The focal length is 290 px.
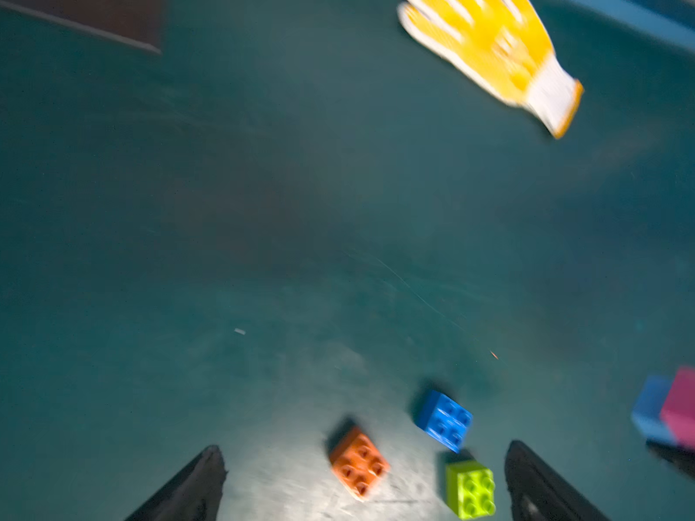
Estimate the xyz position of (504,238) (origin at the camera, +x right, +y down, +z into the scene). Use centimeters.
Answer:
(15.7, -2.0, 28.3)

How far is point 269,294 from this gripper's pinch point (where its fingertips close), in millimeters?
148

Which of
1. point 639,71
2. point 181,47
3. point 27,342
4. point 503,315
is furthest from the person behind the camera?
point 639,71

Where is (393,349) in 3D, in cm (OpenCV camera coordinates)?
(3.9, 7.0, 23.9)

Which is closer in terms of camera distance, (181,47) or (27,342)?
(27,342)

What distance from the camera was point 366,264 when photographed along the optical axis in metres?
0.244

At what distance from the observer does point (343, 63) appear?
26.6cm

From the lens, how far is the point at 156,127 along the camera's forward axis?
0.726 feet

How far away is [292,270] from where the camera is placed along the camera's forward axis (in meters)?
0.229

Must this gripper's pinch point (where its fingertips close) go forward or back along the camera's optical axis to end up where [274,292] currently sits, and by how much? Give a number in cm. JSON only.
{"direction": "forward", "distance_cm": 13.1}

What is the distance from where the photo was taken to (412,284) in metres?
0.252

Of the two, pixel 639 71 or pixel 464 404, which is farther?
pixel 639 71

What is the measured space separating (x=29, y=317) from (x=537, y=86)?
460 mm

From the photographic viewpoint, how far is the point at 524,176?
300 mm

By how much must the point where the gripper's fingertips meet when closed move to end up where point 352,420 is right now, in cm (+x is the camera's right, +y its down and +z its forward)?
(-0.2, 6.2, 13.0)

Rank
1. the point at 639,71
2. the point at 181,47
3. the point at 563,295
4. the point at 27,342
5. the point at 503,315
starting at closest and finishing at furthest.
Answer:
the point at 27,342
the point at 181,47
the point at 503,315
the point at 563,295
the point at 639,71

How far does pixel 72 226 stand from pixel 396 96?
264mm

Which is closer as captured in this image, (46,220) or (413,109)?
(46,220)

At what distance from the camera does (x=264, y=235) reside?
228 mm

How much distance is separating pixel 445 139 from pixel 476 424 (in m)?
0.249

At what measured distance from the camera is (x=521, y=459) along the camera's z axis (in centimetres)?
7.6

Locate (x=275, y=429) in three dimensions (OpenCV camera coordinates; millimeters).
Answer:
(-52, 114, 209)

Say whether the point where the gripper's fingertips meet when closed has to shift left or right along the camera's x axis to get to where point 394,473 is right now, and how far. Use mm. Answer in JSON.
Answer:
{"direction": "right", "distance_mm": 32}

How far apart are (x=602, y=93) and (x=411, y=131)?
27.8 centimetres

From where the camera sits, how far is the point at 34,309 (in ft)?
0.619

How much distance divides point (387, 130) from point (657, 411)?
279mm

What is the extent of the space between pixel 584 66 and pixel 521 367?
34.9cm
